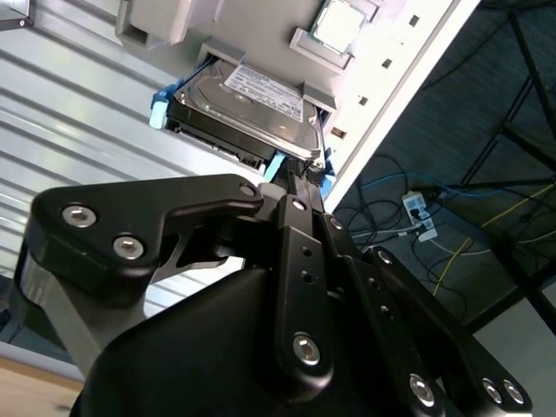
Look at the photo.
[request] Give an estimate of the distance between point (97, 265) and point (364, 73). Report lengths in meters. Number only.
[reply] 0.311
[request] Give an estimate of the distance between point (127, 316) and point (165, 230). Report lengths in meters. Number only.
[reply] 0.024
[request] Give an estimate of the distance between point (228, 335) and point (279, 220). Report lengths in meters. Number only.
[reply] 0.050
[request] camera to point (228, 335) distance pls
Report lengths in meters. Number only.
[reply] 0.068
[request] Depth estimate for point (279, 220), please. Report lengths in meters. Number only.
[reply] 0.112
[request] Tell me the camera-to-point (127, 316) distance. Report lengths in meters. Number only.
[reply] 0.070
